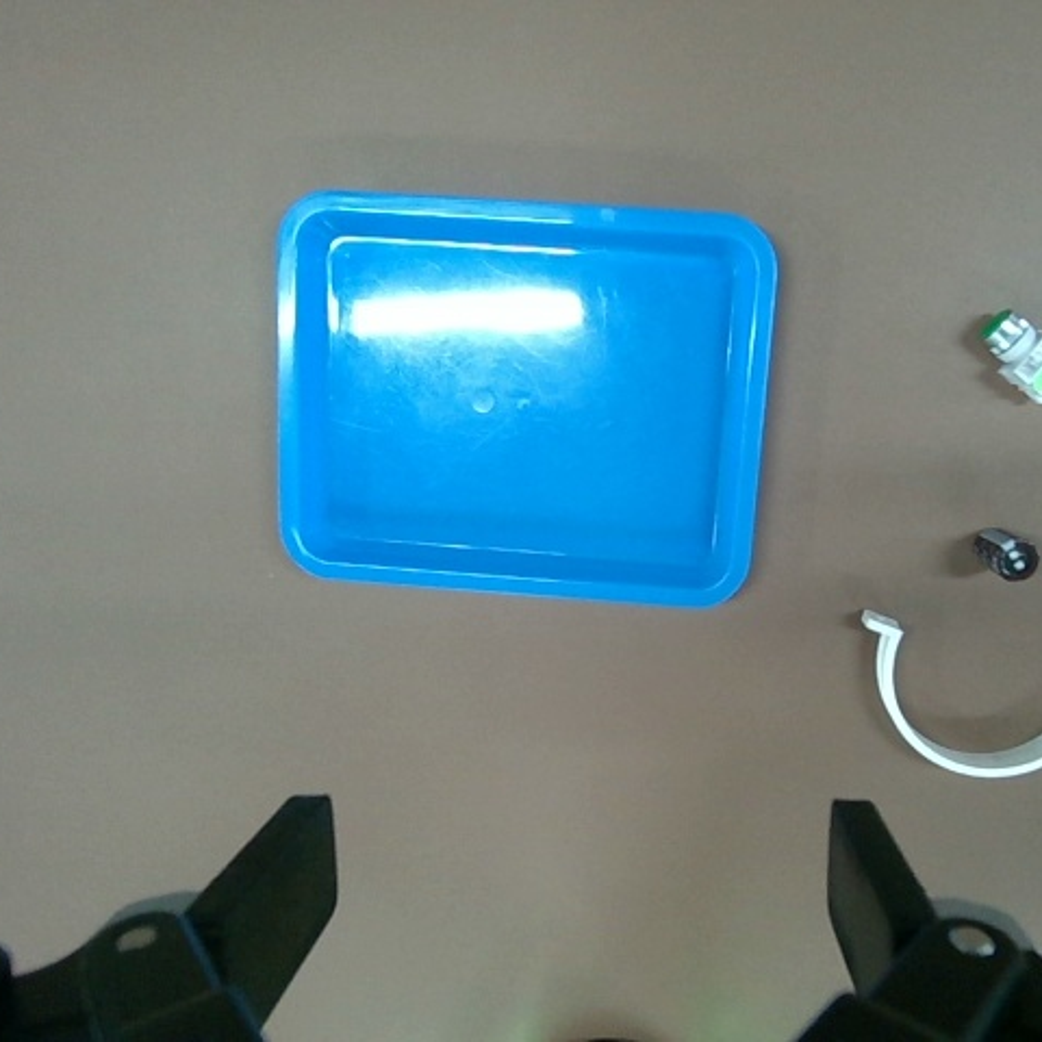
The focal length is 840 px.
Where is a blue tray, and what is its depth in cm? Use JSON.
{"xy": [309, 415], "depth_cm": 58.9}
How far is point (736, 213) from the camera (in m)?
0.57
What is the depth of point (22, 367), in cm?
60.9
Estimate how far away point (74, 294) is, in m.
0.60
